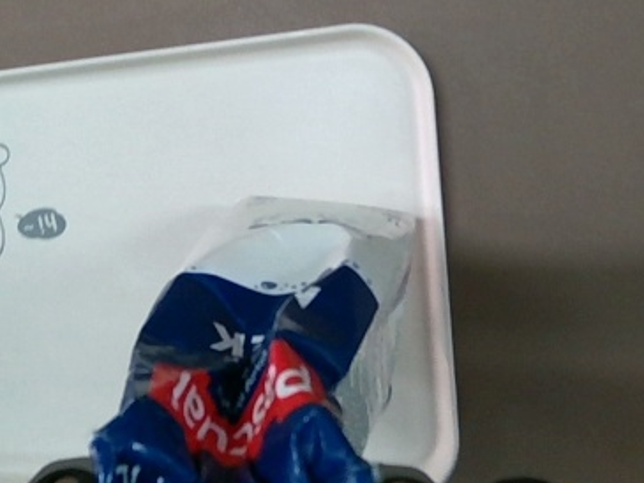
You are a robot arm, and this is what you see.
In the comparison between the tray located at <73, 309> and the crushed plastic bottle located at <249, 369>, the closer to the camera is the crushed plastic bottle.
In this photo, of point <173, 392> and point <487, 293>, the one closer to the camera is point <173, 392>.
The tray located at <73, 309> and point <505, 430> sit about 22 centimeters from each other.
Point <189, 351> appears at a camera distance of 13 centimeters.
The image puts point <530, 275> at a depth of 31 centimeters.
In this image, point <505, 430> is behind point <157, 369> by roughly 20 centimeters.
